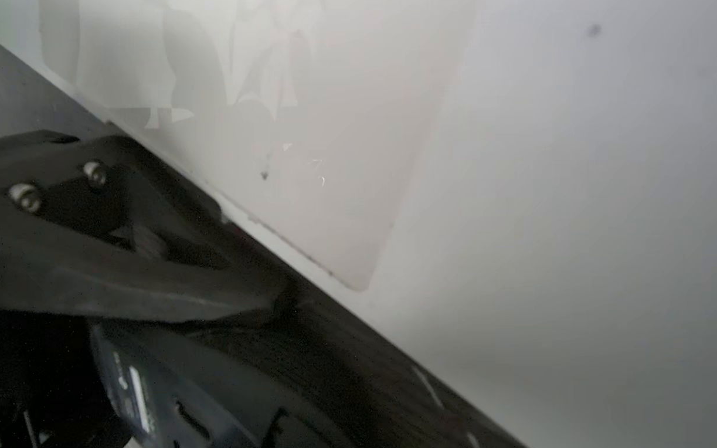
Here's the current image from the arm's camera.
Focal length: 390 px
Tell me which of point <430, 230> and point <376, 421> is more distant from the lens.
point <376, 421>

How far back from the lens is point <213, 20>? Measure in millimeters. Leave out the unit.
75

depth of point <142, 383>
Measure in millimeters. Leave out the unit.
83

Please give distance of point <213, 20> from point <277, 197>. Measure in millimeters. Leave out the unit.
34

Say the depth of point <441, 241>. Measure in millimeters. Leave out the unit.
65

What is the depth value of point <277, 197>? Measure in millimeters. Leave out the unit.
80

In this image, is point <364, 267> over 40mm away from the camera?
yes

